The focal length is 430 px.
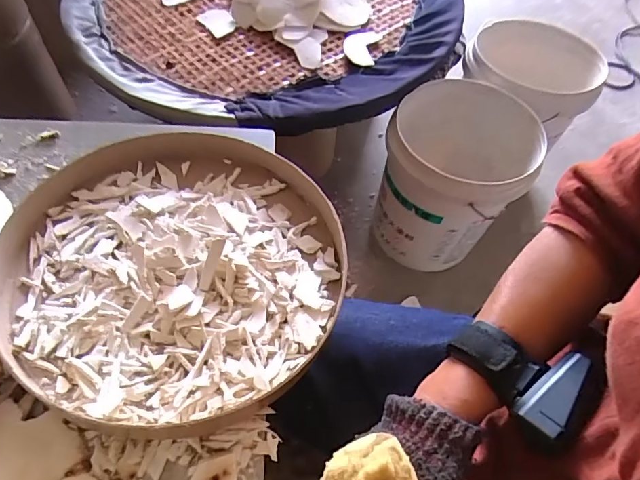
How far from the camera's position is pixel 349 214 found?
110.6cm

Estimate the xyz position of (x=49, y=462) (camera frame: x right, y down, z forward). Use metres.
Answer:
(-0.199, 0.163, 0.310)

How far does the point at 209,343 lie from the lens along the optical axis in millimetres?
356

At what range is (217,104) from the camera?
797 millimetres

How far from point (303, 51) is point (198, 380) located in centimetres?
72.2

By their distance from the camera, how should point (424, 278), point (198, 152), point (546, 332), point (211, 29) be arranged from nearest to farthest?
point (546, 332)
point (198, 152)
point (211, 29)
point (424, 278)

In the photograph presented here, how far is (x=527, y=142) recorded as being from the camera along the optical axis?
906 mm

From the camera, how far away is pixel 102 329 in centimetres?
35.6

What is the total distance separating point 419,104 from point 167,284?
66.3 centimetres

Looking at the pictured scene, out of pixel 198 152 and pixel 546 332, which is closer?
pixel 546 332

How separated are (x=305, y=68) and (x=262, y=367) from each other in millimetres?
670

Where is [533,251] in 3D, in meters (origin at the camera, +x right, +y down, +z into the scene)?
(0.164, 0.009, 0.342)

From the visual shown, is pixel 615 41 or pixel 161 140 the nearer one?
pixel 161 140

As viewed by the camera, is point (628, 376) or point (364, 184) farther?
point (364, 184)

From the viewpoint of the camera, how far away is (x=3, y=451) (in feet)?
0.984

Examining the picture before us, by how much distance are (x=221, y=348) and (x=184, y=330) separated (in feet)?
0.123

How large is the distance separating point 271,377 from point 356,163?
93.7 centimetres

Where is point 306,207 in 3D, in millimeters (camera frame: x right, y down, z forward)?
(-15, -35, 469)

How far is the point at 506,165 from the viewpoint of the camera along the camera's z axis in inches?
36.35

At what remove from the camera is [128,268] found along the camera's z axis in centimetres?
38.8

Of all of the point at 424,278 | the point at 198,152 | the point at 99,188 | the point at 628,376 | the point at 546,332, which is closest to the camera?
the point at 628,376

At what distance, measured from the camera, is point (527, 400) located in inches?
11.42

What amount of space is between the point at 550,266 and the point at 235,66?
28.62 inches
